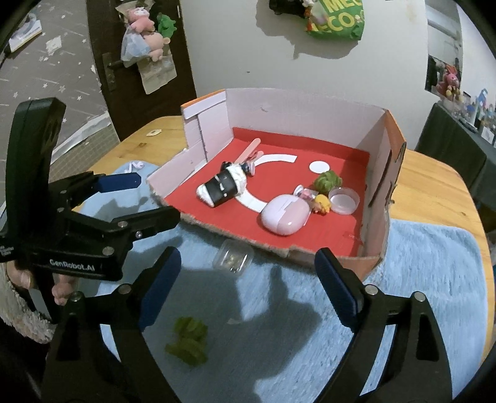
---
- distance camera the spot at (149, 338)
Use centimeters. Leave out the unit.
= 13.0
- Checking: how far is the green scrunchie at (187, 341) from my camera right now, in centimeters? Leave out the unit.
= 11.3
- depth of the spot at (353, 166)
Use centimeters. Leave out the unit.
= 27.1
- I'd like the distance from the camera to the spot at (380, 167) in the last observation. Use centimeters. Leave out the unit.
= 21.0
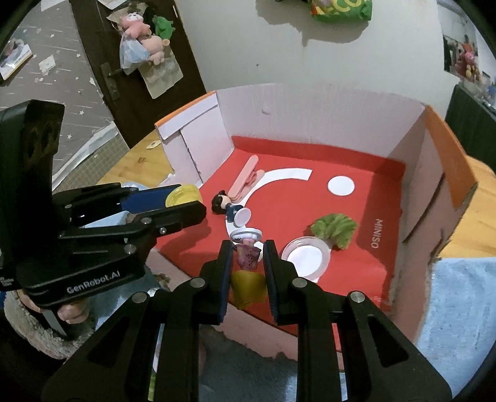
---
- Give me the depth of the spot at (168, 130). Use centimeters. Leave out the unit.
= 20.4
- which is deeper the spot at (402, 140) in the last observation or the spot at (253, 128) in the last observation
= spot at (253, 128) in the last observation
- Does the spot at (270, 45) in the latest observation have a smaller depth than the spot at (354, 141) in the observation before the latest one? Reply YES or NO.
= NO
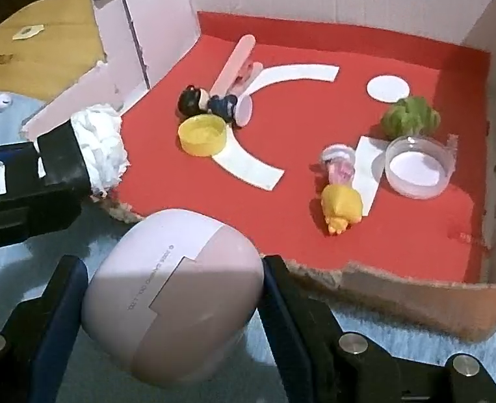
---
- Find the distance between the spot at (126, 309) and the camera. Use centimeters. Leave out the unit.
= 10.4
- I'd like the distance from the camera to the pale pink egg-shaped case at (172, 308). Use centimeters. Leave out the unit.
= 10.5
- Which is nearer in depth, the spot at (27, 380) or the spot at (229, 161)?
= spot at (27, 380)
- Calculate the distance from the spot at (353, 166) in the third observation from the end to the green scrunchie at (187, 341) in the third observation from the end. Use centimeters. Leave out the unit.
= 31.4
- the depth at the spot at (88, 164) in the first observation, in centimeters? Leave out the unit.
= 79.5
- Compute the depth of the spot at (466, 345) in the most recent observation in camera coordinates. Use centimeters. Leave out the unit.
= 15.8
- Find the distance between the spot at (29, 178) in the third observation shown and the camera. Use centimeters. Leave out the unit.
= 14.6
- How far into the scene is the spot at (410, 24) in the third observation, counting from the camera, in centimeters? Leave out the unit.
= 26.2
